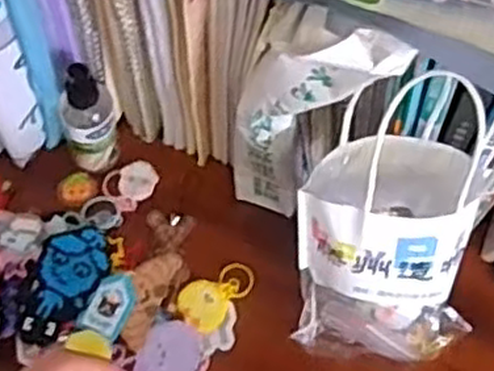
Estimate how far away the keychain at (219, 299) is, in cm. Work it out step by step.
Edge pixels: (239, 263), (190, 325)
Real size ≈ 6.0 cm
Apparent size = √((239 − 190)² + (325 − 263)²) = 79 px
Focal length ≈ 800 px
Depth = focal length × real size ÷ apparent size = 800 × 6.0 ÷ 79 = 60.8 cm
